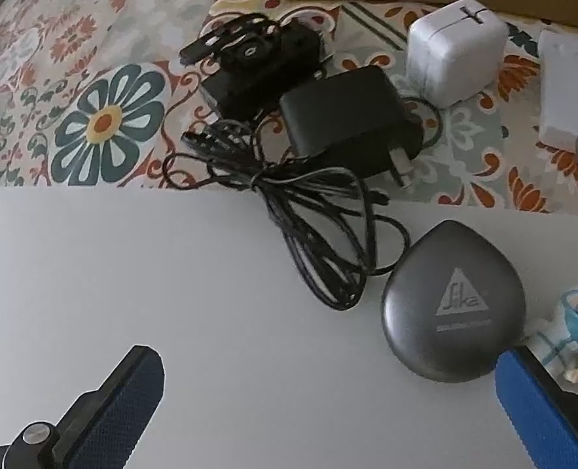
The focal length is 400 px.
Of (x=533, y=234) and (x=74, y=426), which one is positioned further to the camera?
(x=533, y=234)

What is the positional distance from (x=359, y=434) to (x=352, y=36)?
0.684 feet

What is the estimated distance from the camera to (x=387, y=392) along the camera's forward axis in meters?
0.15

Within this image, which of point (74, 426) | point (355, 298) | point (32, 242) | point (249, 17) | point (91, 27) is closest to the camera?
point (74, 426)

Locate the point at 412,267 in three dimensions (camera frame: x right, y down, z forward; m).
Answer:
(0.044, 0.012, 0.137)

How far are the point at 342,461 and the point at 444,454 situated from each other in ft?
0.14

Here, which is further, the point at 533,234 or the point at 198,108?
the point at 198,108

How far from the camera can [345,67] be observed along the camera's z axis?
20.6 centimetres

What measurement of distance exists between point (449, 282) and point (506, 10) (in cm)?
18.6

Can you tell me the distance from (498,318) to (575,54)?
0.523 feet

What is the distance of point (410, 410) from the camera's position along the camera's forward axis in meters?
0.14

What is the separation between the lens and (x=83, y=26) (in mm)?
287

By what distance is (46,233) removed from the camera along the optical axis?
21.1 centimetres

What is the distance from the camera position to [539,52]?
172 mm

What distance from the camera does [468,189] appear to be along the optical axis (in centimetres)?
16.8

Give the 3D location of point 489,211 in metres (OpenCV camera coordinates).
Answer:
(0.089, -0.010, 0.162)

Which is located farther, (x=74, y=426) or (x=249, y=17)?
(x=249, y=17)

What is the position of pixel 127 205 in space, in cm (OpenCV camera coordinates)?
(-8.6, -1.5, 20.3)

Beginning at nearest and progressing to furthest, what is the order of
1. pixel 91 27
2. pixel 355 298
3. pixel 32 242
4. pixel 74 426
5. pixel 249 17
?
pixel 74 426 < pixel 355 298 < pixel 249 17 < pixel 32 242 < pixel 91 27

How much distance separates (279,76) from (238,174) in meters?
0.06

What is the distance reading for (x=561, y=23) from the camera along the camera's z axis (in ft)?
0.62

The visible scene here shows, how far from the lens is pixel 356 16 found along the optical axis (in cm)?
21.9

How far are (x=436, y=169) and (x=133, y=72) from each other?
0.665 ft
